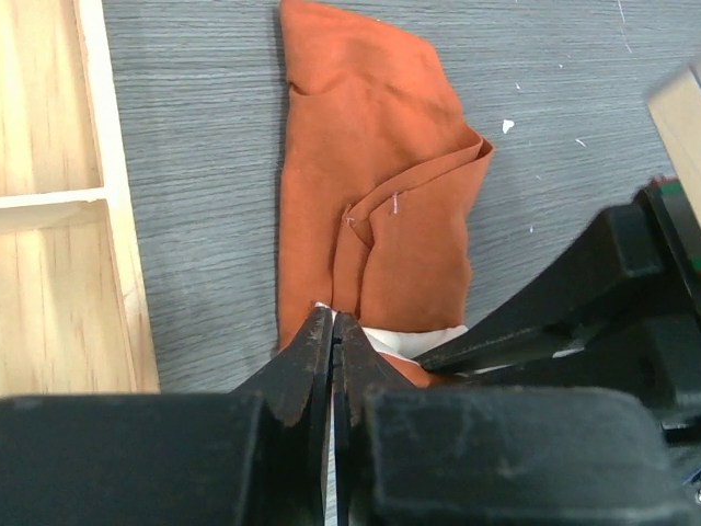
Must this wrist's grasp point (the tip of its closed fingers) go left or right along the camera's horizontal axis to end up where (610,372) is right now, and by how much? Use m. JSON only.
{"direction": "right", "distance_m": 0.078}

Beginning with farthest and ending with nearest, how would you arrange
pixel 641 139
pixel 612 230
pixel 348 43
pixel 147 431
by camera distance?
pixel 641 139, pixel 348 43, pixel 612 230, pixel 147 431

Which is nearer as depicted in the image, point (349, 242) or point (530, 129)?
point (349, 242)

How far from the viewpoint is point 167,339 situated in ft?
0.610

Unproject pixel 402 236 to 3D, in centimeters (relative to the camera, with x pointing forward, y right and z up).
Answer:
(22.4, 2.4, 1.3)

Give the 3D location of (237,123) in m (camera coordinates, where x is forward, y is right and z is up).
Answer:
(0.205, -0.049, 0.061)

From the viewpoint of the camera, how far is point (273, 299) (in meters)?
0.207

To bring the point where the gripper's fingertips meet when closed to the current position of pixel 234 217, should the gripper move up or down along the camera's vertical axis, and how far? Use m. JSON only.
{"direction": "up", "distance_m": 0.038}

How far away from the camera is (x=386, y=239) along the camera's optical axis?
0.720 feet

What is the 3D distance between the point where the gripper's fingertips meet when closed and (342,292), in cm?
6.7

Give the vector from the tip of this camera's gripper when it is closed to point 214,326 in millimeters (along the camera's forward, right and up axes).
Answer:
(46, -50, -7)

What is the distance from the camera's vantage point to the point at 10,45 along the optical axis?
6.44 inches

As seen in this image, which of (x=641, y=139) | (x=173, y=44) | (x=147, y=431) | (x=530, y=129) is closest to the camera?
(x=147, y=431)

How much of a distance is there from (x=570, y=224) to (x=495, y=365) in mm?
141

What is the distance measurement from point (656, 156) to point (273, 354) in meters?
0.319

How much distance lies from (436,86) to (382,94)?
3.3 centimetres

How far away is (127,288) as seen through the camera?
13.5cm

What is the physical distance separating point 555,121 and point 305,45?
0.175m

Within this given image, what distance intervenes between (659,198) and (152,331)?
0.176 metres

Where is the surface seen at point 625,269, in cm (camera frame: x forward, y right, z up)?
(12.6, 7.3, -0.2)

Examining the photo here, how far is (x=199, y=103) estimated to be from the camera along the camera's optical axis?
198 millimetres

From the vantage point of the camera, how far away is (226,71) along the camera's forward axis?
20.4cm

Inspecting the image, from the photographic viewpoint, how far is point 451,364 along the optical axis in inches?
7.79

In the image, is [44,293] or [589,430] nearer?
[589,430]

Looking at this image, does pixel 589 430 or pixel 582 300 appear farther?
pixel 582 300

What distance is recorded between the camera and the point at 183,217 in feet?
0.629

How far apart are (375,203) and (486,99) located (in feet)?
0.357
